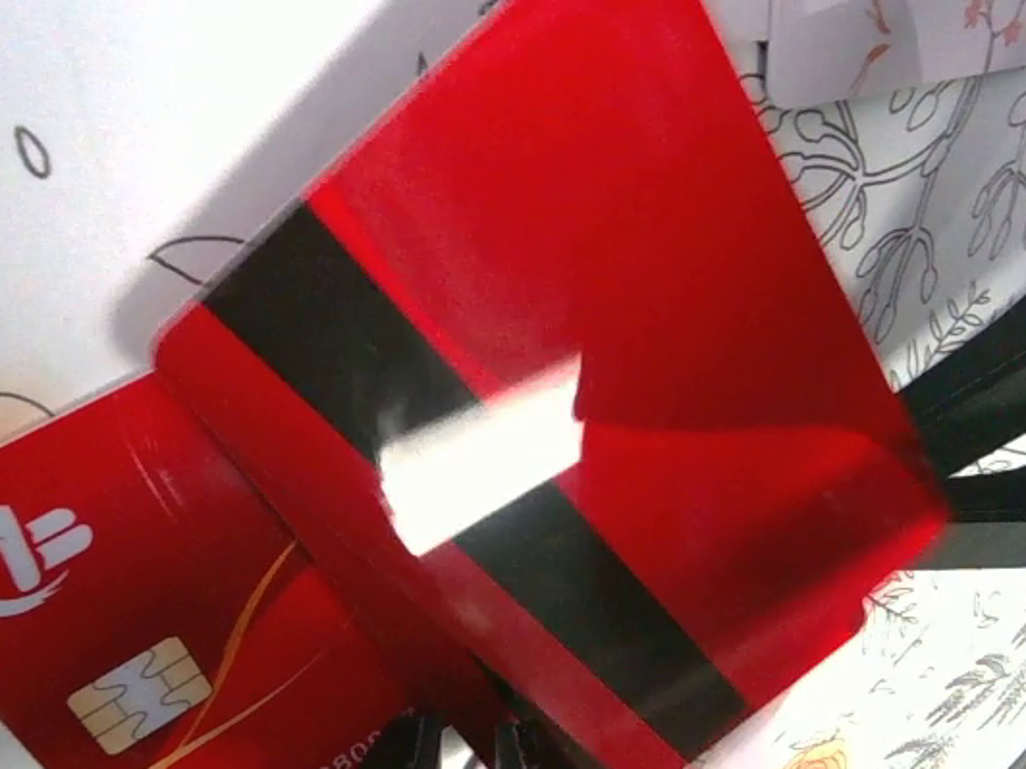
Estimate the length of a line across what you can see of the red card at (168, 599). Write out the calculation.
True size ~ 2.9 cm
Opposite edges: (14, 731), (271, 512)
Apparent size = sqrt((271 - 14)**2 + (731 - 512)**2) = 338 px
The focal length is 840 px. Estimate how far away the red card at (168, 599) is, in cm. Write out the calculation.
Distance = focal length * true size / apparent size = 840 * 2.9 / 338 = 7.2 cm
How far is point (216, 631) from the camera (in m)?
0.08
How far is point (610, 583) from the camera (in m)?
0.09
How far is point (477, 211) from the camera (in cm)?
7.1
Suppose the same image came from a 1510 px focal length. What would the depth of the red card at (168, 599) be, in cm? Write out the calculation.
Distance = focal length * true size / apparent size = 1510 * 2.9 / 338 = 13.0 cm
